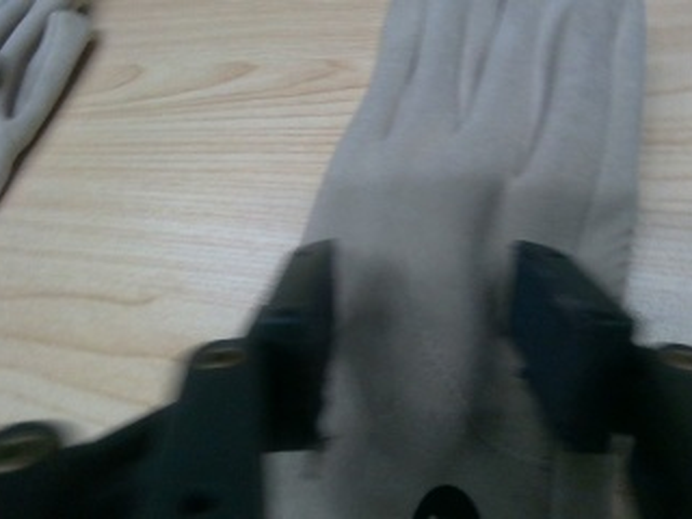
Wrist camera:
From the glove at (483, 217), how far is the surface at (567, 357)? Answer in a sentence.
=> The straight-line distance between the glove at (483, 217) and the surface at (567, 357) is 4.0 cm.
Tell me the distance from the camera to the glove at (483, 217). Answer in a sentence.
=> The distance between the lens and the glove at (483, 217) is 10.0 cm.
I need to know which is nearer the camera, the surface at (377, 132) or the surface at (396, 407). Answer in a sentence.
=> Of the surface at (377, 132) and the surface at (396, 407), the camera is closer to the surface at (396, 407).
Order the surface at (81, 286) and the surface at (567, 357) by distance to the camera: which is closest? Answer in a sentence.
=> Measured from the camera, the closer of the surface at (81, 286) and the surface at (567, 357) is the surface at (567, 357).
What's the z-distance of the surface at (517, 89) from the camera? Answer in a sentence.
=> The range from the camera to the surface at (517, 89) is 12.0 cm.
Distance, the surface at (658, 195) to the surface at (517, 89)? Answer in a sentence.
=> As the crow flies, the surface at (658, 195) to the surface at (517, 89) is 4.5 cm.
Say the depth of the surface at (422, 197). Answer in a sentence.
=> The camera is separated from the surface at (422, 197) by 10.5 cm.
